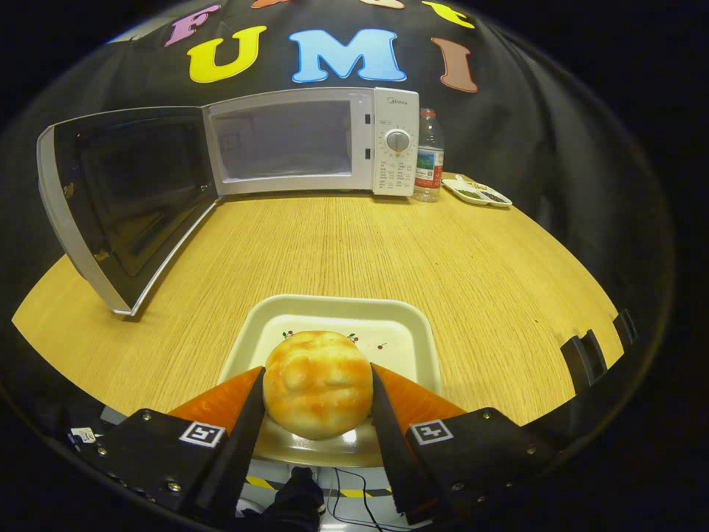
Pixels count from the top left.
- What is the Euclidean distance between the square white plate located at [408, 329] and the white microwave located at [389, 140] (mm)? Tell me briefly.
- 328 millimetres or so.
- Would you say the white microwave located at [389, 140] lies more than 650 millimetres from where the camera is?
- No.
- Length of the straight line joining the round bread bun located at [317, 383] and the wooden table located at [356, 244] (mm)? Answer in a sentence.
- My estimate is 224 millimetres.
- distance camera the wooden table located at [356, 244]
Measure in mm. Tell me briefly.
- 307 millimetres or so.
